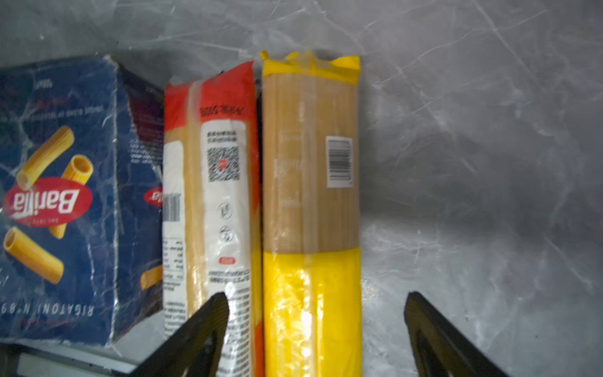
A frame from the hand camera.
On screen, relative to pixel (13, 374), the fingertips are higher.
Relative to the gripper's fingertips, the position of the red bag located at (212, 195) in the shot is higher.
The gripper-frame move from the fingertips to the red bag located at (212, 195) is 0.071 metres to the left, 0.013 metres up and 0.069 metres forward.
